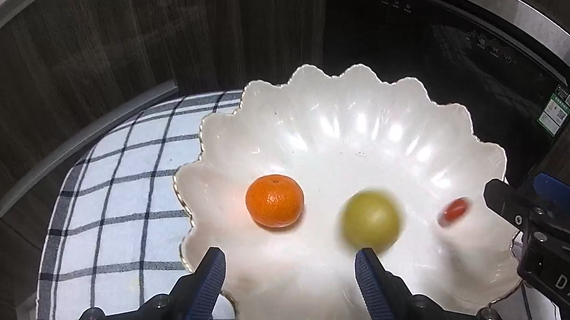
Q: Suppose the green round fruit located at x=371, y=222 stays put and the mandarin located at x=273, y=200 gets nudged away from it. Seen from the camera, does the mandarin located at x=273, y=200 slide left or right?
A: Left.
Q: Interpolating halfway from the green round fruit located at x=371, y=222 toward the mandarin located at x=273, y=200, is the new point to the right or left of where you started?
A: Left.
